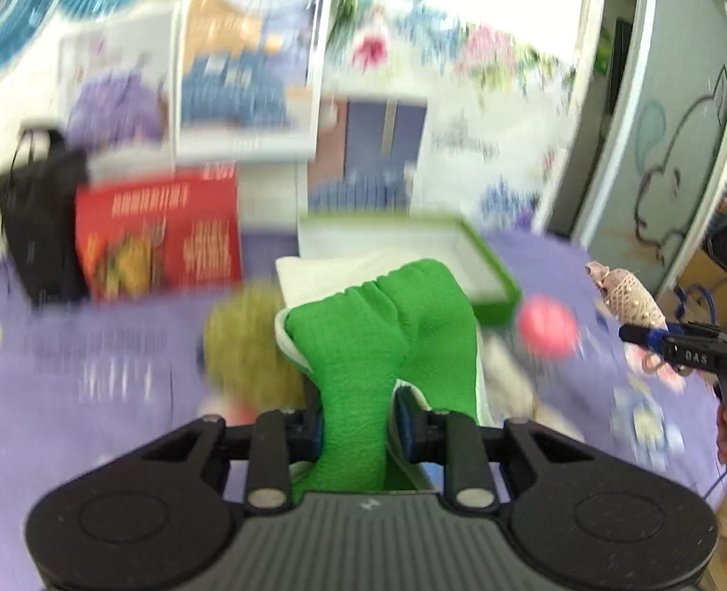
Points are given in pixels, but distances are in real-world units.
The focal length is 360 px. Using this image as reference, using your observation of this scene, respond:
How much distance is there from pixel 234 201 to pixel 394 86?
11.54 inches

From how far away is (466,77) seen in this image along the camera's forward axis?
1.563ft

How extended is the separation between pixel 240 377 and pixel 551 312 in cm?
30.3

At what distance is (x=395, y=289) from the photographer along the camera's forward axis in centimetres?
16.0

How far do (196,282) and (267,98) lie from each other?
0.272 metres

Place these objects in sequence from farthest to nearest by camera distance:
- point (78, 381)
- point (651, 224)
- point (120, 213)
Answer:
point (651, 224) → point (120, 213) → point (78, 381)

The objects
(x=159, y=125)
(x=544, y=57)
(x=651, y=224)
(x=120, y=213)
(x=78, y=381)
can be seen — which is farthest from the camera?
(x=651, y=224)

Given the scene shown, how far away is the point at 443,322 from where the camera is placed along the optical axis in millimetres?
153

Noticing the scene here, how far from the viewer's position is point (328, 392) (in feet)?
0.418

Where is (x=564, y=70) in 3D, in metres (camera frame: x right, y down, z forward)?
(0.374, -0.430, 0.491)

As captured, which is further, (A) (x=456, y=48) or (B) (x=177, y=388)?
(A) (x=456, y=48)

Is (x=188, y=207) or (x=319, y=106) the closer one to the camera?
(x=188, y=207)

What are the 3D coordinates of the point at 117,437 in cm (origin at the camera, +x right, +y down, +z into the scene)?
(-24.4, 13.7, 26.7)

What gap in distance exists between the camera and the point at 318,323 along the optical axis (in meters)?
0.148

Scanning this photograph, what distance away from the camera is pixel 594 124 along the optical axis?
1607mm

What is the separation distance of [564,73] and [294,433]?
28.74 inches

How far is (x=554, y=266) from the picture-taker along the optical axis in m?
0.635

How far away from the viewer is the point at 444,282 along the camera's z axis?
0.164m

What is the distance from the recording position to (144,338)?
1.228 ft

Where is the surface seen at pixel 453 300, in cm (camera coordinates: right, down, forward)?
(4.1, 0.2, 15.9)

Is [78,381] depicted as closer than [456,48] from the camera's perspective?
Yes

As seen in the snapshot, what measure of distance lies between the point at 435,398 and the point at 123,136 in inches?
21.34

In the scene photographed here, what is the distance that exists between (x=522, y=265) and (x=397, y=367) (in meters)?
0.567
